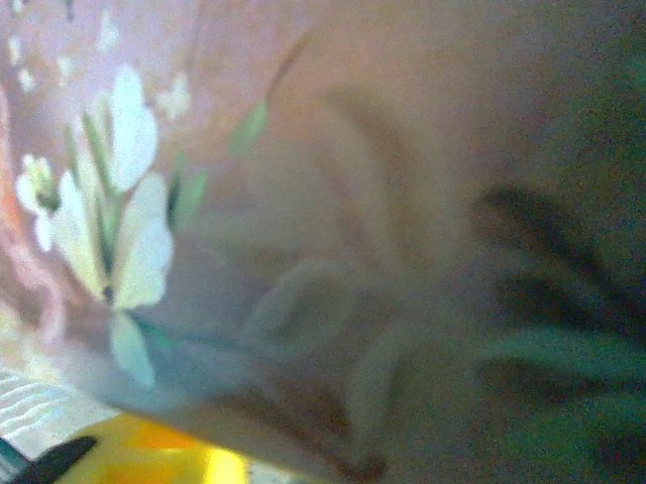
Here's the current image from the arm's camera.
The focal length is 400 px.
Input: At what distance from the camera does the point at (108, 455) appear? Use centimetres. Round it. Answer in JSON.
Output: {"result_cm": 6}
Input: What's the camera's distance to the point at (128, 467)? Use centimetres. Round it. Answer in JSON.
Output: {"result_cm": 6}
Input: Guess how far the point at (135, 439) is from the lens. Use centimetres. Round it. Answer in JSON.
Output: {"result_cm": 6}
